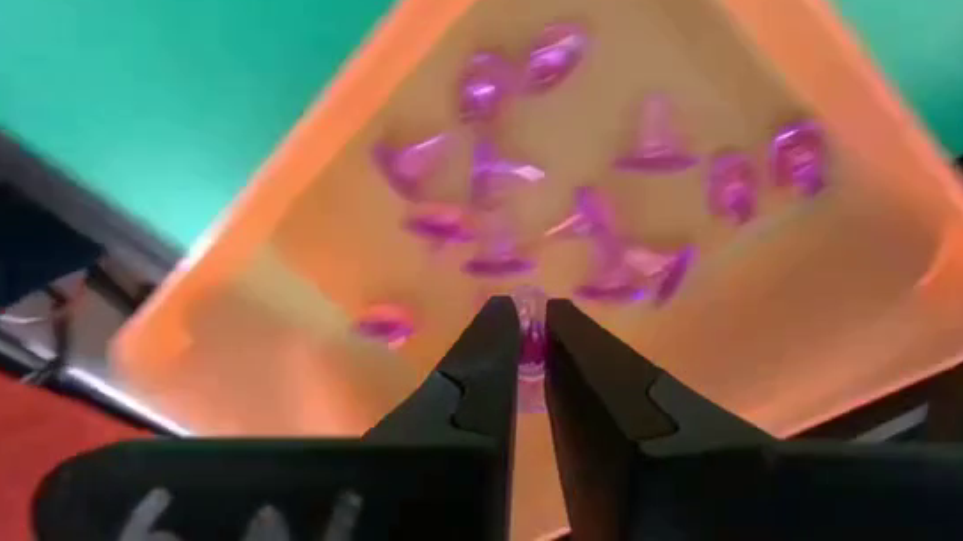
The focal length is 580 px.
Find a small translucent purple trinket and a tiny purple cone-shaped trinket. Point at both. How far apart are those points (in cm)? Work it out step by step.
Small translucent purple trinket: at (563, 41), depth: about 16.4 cm
Tiny purple cone-shaped trinket: at (798, 153), depth: about 16.6 cm
Difference across the image: about 7.6 cm
Depth difference = 16.6 - 16.4 = 0.2 cm
Total distance = sqrt(difference across the image^2 + depth difference^2) = sqrt(7.6^2 + 0.2^2) = 7.6 cm
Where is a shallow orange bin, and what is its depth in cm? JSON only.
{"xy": [850, 293], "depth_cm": 15.5}
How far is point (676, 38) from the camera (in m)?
0.16
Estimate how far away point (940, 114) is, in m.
0.17
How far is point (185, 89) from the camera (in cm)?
19.3
